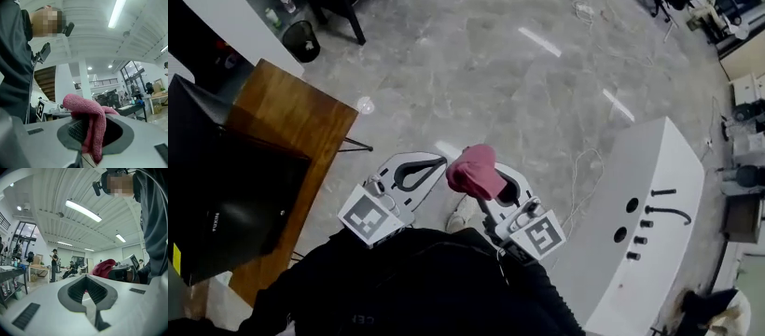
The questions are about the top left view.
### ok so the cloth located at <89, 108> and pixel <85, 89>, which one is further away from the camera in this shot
Pixel <85, 89> is deeper.

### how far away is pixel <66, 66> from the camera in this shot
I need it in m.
Close to 3.244 meters.

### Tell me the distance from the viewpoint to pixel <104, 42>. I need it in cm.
157.4 centimeters or so.

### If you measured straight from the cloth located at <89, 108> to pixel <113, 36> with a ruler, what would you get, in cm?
216.5 centimeters

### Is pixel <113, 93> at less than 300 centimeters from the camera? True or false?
true

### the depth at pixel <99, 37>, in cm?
It's 139.0 centimeters away.

